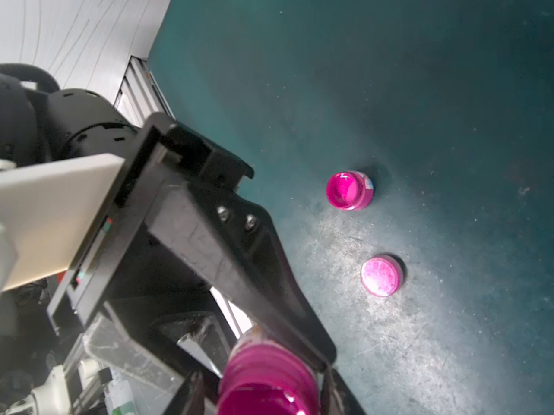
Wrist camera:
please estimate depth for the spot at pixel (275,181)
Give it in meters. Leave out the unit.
0.341
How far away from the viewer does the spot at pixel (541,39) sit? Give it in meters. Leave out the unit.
0.210
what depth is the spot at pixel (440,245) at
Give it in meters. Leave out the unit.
0.241
